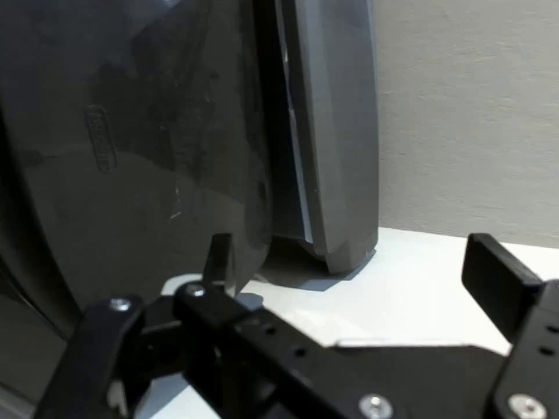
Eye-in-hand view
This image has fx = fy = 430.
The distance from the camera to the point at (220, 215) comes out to 39.2cm.
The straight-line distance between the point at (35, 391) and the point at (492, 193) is 68.4cm.
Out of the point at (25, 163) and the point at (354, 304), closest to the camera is the point at (25, 163).
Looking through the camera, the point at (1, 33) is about 22.5cm away.
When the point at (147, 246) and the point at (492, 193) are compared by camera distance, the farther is the point at (492, 193).
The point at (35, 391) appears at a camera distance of 39.8cm.
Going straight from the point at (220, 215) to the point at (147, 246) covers 8.8cm.
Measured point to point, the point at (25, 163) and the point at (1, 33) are 6.9cm apart.
